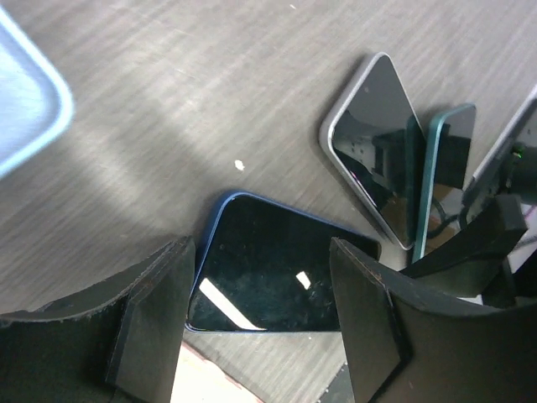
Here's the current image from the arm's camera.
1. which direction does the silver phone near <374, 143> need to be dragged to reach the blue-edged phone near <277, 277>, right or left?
left
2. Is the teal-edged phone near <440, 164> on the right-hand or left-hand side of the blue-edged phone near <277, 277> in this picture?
right
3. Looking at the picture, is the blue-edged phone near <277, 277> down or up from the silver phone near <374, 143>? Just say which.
down
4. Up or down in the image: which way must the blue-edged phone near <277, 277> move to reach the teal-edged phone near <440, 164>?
up
